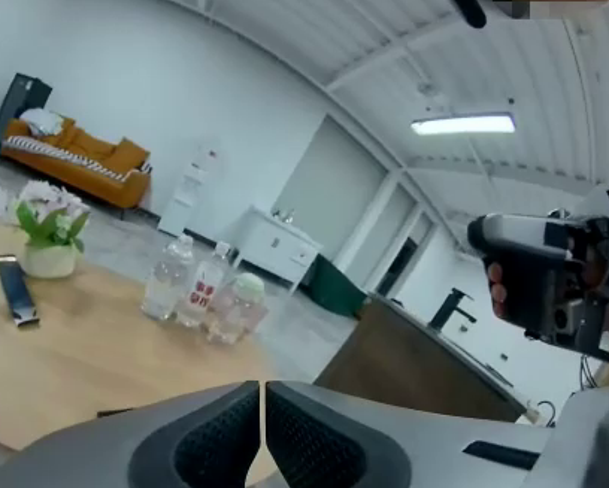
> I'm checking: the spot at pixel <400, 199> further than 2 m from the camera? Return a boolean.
True
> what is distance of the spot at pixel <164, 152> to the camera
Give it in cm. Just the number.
237.1
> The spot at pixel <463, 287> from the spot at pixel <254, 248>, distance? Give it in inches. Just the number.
190.7
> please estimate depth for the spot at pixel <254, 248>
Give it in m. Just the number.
2.727
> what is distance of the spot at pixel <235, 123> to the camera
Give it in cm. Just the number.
264.9
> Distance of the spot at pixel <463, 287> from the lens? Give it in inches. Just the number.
188.4
